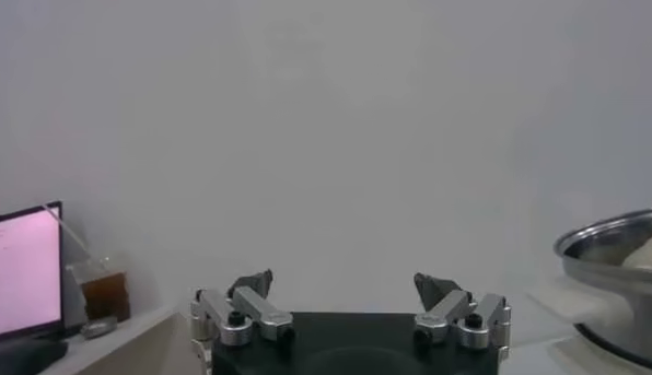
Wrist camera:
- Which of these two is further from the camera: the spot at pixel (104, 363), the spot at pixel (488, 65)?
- The spot at pixel (104, 363) lies farther out.
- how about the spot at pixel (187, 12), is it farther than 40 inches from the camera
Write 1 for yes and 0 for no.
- 0
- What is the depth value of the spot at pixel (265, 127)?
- Estimated at 26.7 inches.
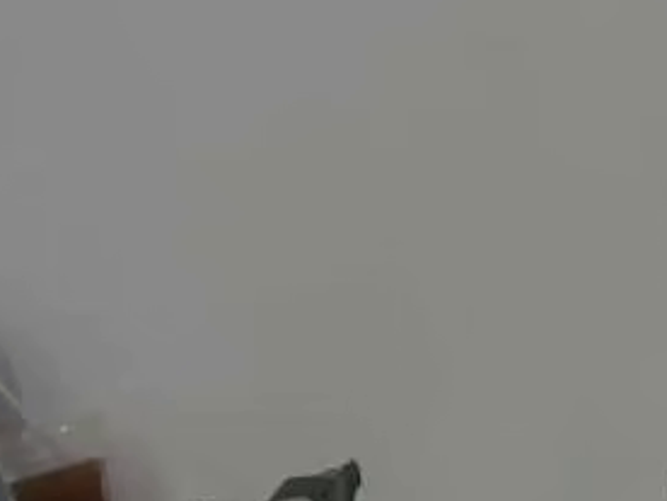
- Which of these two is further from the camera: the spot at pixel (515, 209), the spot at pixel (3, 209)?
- The spot at pixel (3, 209) lies farther out.
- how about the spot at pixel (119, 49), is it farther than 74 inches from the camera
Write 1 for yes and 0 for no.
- 0
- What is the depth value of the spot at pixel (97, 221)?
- Estimated at 31.0 inches.
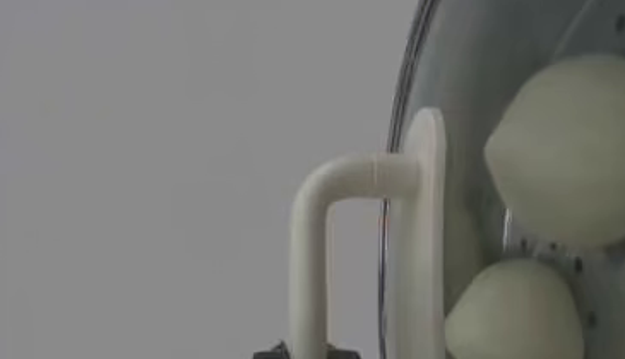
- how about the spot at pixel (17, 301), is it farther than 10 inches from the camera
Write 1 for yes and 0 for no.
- 1
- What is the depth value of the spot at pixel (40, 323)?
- Estimated at 18.9 inches.
